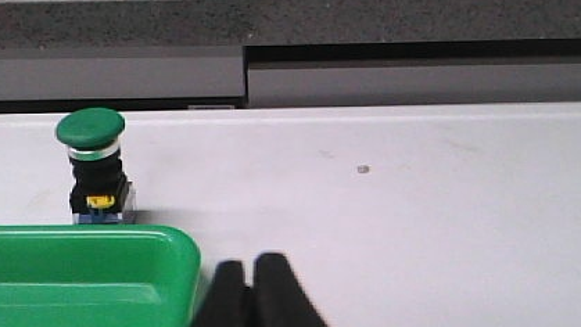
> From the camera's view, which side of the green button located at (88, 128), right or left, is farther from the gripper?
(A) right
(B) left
B
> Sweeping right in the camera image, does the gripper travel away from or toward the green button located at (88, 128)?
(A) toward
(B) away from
B
